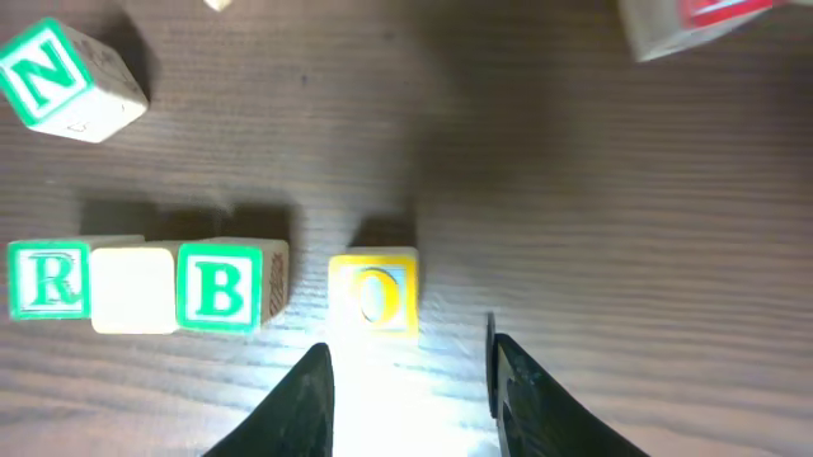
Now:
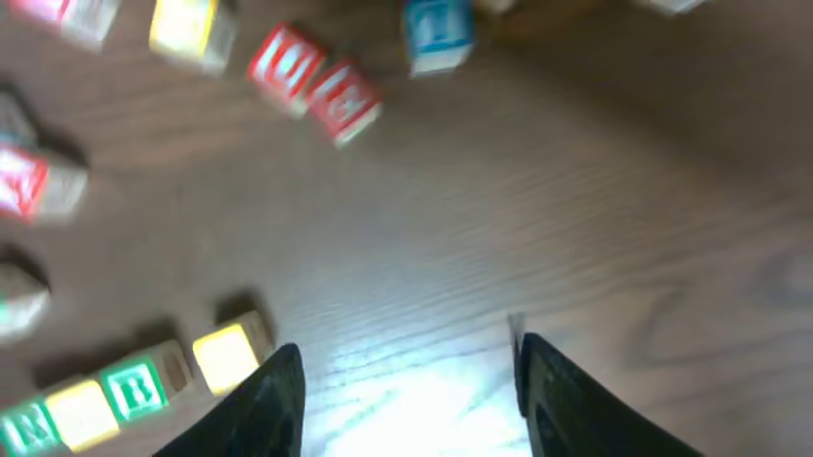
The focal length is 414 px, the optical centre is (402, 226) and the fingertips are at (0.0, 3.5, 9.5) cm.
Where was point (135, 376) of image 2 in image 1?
[228, 270]
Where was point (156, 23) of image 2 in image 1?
out of view
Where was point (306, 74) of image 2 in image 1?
out of view
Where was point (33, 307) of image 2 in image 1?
[124, 118]
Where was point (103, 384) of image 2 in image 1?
[179, 263]
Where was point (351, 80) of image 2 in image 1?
out of view
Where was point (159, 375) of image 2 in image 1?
[262, 282]
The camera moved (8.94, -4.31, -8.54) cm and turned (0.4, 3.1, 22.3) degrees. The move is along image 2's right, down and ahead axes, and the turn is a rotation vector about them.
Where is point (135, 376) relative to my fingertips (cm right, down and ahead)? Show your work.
In image 1: (228, 270)
Lens distortion: small
With the camera's turn undone = (228, 270) rotated by (-0.4, -3.1, -22.3) degrees = (233, 343)
Parallax in x = 233 − 135 = 98 px
Pixels from centre = 233 − 402 = -169 px
Depth = (focal length × move right − pixels from centre × move ahead) / parallax = (414 × 8.94 − (-169) × (-8.54)) / 98 = (3701.16 − 1443.26) / 98 = 2257.9 / 98 = 23.0 cm
Right of the camera ≈ -15.0 cm
Down from the camera ≈ 8.5 cm
From the fingertips = (right, down, depth) − fingertips = (-15.0, 8.5, 23.0) − (0.0, 3.5, 9.5) = (-15.0, 5.0, 13.5) cm
Between the fingers? no
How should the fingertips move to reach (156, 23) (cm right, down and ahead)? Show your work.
In image 1: out of view, so can't triangulate
Estimated depth ≈ 21.5 cm
Right of the camera ≈ -12.9 cm
Down from the camera ≈ -10.7 cm
From the fingertips = (right, down, depth) − fingertips = (-12.9, -10.7, 21.5) − (0.0, 3.5, 9.5) = (-12.9, -14.2, 12.0) cm
Between the fingers? no
